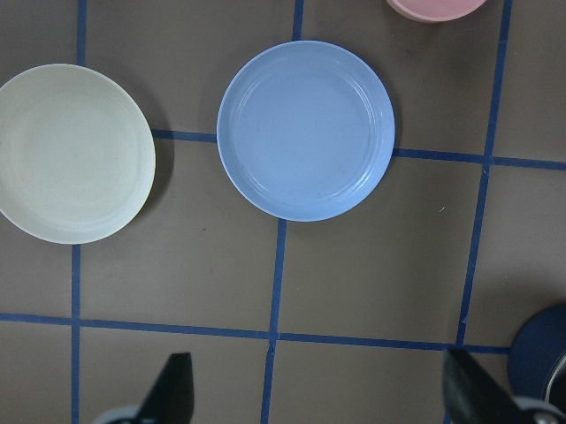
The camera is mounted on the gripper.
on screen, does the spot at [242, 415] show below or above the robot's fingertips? Below.
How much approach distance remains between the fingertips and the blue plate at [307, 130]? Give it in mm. 337mm.
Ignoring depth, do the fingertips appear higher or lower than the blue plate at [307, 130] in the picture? Lower.
